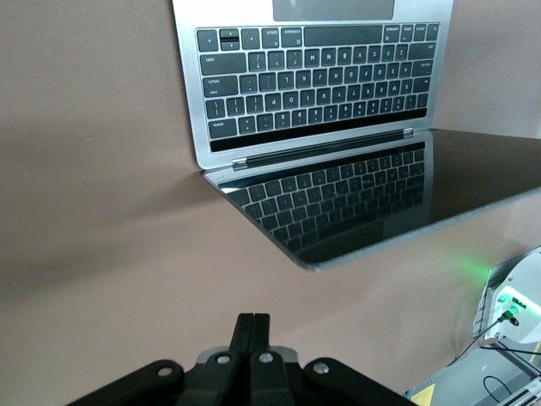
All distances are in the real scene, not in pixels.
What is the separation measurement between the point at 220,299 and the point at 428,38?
1.235 feet

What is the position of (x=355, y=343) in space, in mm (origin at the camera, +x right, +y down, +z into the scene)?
(143, 235, 548)

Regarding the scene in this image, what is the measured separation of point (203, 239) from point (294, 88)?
17.7 cm

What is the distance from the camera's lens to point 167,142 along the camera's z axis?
0.974 ft

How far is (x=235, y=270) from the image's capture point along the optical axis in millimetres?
383

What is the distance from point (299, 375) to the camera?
0.113 metres

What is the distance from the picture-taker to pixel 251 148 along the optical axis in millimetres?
325

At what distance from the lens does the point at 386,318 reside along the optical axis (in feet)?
1.833

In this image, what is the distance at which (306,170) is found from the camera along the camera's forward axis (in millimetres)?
291

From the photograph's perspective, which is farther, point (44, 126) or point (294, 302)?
point (294, 302)

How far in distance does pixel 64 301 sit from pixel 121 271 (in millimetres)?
56

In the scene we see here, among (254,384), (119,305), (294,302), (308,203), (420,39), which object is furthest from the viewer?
(294,302)

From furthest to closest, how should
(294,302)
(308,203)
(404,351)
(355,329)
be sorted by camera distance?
(404,351)
(355,329)
(294,302)
(308,203)

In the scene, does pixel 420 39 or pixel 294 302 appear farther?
pixel 294 302

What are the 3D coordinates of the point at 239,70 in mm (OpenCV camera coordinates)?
(-27, -116, 293)

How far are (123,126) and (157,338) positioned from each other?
0.777ft

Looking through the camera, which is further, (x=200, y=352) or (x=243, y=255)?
(x=200, y=352)

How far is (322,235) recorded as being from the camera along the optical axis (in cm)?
17.5

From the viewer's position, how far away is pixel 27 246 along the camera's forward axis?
0.921ft

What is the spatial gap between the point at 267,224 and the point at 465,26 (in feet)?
1.232

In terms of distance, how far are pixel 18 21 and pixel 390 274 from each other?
20.20 inches

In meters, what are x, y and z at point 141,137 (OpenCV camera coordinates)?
(-0.111, -0.056, 0.286)

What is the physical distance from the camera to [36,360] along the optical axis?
0.322 metres
